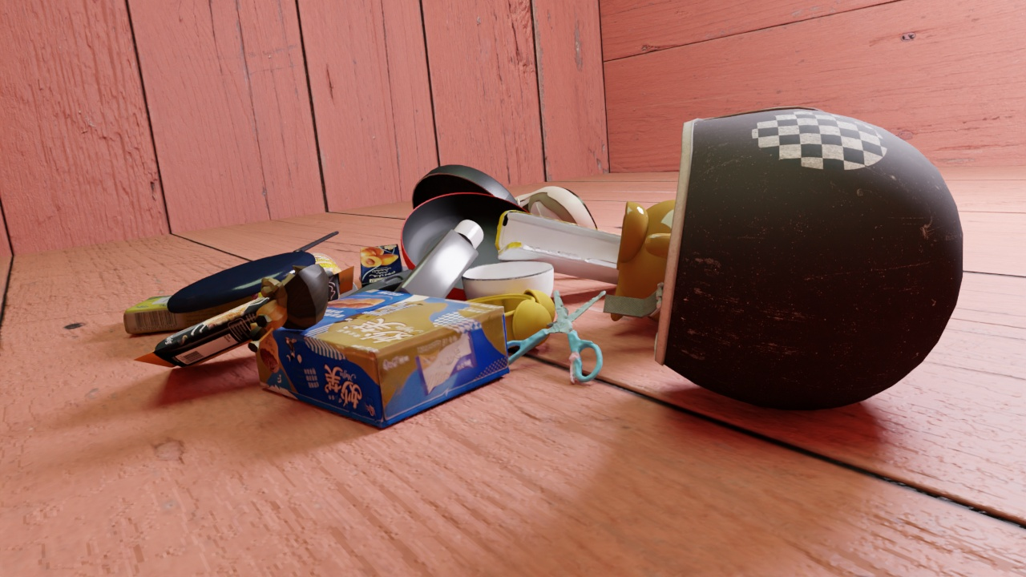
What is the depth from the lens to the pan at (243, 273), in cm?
106.4
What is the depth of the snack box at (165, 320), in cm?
107.0
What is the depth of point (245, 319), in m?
0.77
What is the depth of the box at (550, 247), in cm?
99.4
